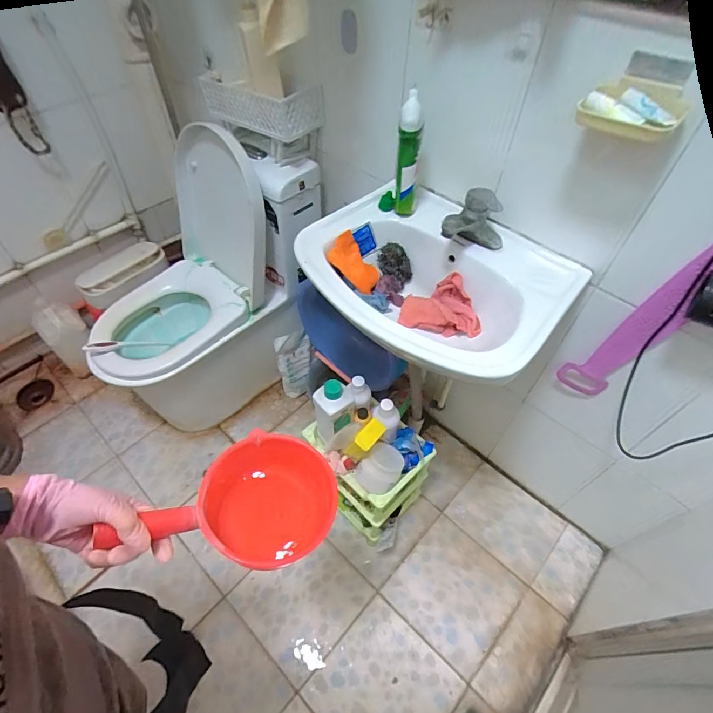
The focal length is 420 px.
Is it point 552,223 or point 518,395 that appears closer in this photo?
point 552,223

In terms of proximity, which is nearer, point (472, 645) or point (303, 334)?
point (472, 645)

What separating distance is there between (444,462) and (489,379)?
0.794m

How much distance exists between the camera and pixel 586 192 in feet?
2.498

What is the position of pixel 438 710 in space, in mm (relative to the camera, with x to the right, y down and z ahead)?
(195, 850, 990)

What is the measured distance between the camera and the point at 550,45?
0.625m

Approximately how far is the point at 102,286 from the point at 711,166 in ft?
5.268

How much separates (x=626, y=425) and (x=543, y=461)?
1.113ft

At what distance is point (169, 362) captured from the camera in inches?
43.87

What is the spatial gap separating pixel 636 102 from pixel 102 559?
870 millimetres

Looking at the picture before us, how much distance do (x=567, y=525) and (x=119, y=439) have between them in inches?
58.29

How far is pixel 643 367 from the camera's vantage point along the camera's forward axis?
2.702ft

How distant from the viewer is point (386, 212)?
91.0 centimetres

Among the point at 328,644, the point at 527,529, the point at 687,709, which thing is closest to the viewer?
the point at 687,709

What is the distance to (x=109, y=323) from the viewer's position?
1375 mm

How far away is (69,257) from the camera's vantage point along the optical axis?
1.450 m

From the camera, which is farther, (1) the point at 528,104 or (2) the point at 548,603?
(2) the point at 548,603

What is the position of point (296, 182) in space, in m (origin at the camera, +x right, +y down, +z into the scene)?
(-0.156, -0.446, 1.072)

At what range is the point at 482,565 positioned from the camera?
1.198 m

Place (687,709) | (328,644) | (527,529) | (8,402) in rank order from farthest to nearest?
(8,402)
(527,529)
(328,644)
(687,709)

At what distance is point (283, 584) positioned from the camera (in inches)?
46.21

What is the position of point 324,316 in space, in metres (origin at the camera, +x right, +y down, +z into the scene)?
(-0.102, -0.125, 1.306)

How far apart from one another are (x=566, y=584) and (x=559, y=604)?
5.9cm
